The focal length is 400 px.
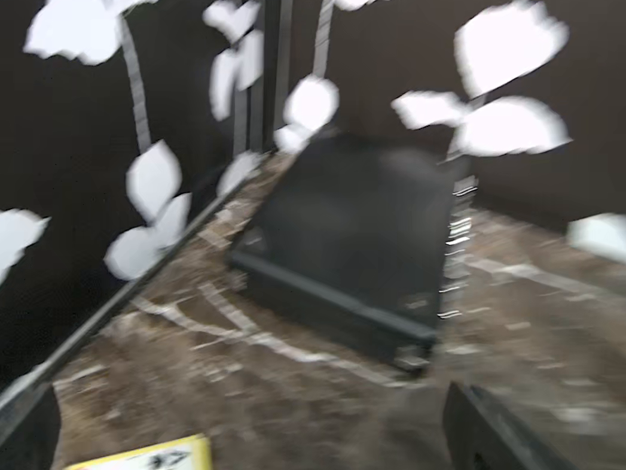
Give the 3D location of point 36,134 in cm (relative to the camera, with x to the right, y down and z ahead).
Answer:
(-23.7, -8.0, 30.6)

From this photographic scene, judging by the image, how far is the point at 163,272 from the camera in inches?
17.30

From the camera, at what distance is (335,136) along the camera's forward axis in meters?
0.586

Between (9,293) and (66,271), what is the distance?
0.190 feet

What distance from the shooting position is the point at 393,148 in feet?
1.890

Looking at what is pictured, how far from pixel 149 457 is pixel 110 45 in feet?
1.082

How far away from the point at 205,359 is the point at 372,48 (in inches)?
17.04

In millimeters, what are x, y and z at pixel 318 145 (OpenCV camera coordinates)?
(5, -119, 560)

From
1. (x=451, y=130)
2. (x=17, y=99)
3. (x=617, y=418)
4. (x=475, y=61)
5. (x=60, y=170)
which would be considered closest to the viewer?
(x=17, y=99)

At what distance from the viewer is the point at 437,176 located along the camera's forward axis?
53.6 cm

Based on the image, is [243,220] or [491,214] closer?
[243,220]

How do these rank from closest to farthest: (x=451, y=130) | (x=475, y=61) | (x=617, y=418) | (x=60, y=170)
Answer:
(x=60, y=170)
(x=617, y=418)
(x=475, y=61)
(x=451, y=130)

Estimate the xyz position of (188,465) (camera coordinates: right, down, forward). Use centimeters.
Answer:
(-9.2, 15.4, 30.5)

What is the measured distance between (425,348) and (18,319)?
36.6 cm

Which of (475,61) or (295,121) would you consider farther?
(295,121)

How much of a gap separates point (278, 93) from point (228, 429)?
1.552 feet

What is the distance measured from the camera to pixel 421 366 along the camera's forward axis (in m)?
0.372

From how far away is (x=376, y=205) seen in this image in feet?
1.559

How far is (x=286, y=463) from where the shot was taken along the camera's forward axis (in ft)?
1.076

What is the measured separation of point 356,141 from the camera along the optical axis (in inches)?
22.83

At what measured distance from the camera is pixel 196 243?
18.75 inches

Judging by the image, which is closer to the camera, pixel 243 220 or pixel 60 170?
pixel 60 170

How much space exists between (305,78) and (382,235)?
30.0 cm
